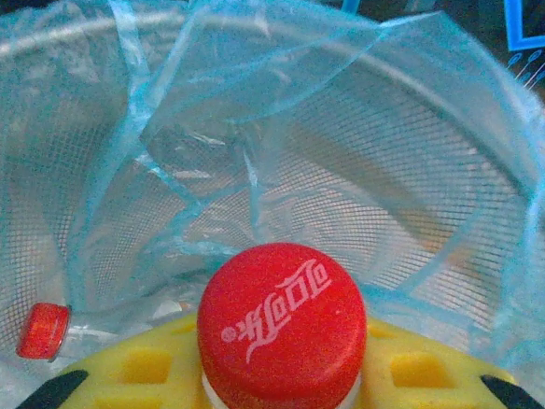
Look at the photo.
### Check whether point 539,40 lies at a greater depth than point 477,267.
Yes

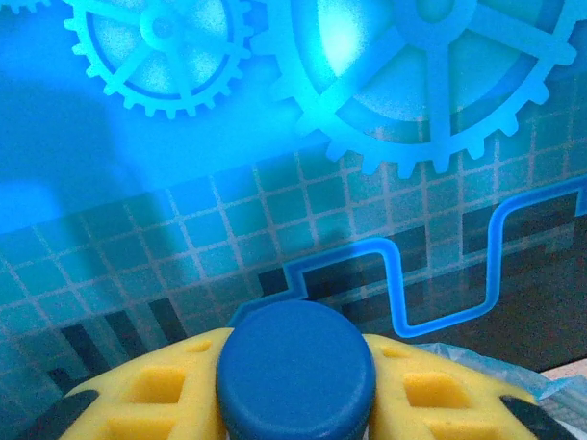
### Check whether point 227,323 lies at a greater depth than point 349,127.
Yes

